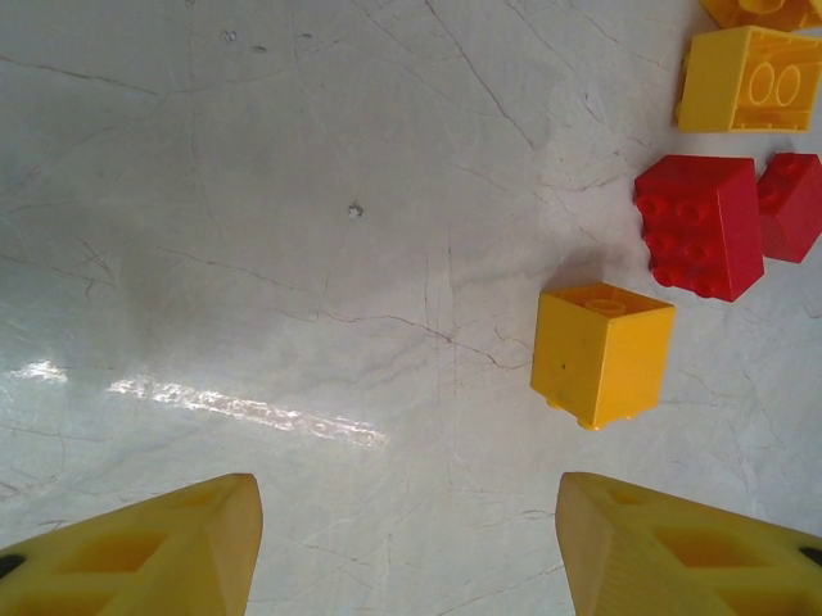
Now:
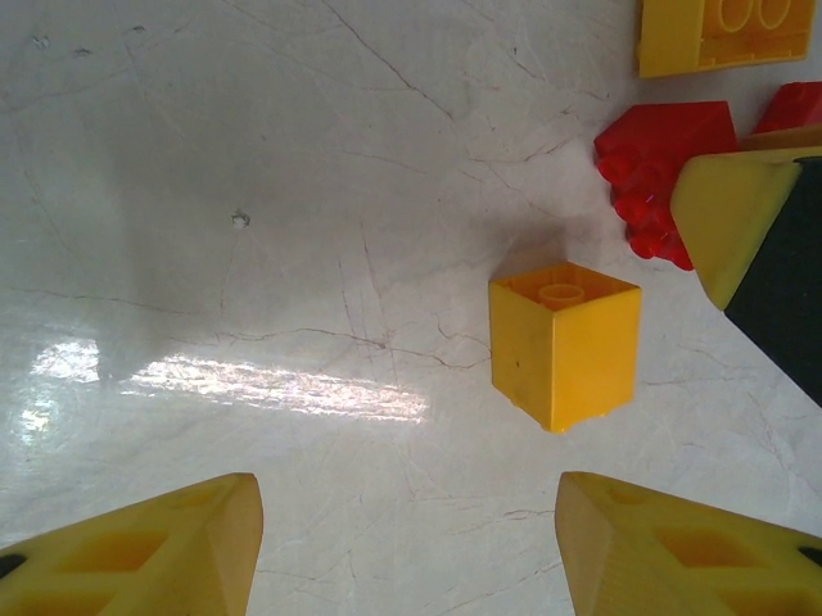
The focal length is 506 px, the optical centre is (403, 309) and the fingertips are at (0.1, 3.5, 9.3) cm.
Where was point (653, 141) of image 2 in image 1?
[691, 185]
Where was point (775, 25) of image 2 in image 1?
[786, 103]
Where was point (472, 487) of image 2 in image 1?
[500, 482]
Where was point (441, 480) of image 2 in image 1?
[476, 473]
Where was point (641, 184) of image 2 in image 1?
[675, 220]
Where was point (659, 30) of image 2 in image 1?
[700, 95]
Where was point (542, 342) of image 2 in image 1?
[594, 345]
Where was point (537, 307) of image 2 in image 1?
[591, 314]
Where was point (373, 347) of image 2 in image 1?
[441, 340]
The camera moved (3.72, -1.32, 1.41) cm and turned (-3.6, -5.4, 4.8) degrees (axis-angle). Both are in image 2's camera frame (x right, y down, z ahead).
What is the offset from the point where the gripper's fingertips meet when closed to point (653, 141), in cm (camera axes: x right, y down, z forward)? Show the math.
Match in image 1: (691, 185)
Lens distortion: small
With the camera's turn undone = (691, 185) rotated by (3.6, 5.4, -4.8) degrees = (751, 114)
Parallax in x = 751 - 653 = 98 px
Pixels from centre = 751 - 403 = 348 px
Depth = (focal length * move right - pixels from centre * move ahead) / parallax = (506 * 3.72 - 348 * 1.41) / 98 = (1882.32 - 490.68) / 98 = 1391.64 / 98 = 14.2 cm
Right of the camera = (x - centre x) * depth / focal length = (653 - 403) * 14.2 / 506 = 7.0 cm
Down from the camera = (y - centre y) * depth / focal length = (141 - 309) * 14.2 / 506 = -4.7 cm
From the fingertips = (right, down, depth) - fingertips = (7.0, -4.7, 14.2) - (0.1, 3.5, 9.3) = (6.9, -8.2, 4.9) cm
Between the fingers? no
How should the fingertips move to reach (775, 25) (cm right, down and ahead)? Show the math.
Match in image 1: (786, 103)
Lens distortion: small
With the camera's turn undone = (786, 103) rotated by (3.6, 5.4, -4.8) degrees = (858, 9)
Parallax in x = 858 - 775 = 83 px
Pixels from centre = 858 - 403 = 455 px
Depth = (focal length * move right - pixels from centre * move ahead) / parallax = (506 * 3.72 - 455 * 1.41) / 83 = (1882.32 - 641.55) / 83 = 1240.77 / 83 = 14.9 cm
Right of the camera ~ 11.1 cm
Down from the camera ~ -8.5 cm
From the fingertips = (right, down, depth) - fingertips = (11.1, -8.5, 14.9) - (0.1, 3.5, 9.3) = (11.0, -12.0, 5.6) cm
Between the fingers? no
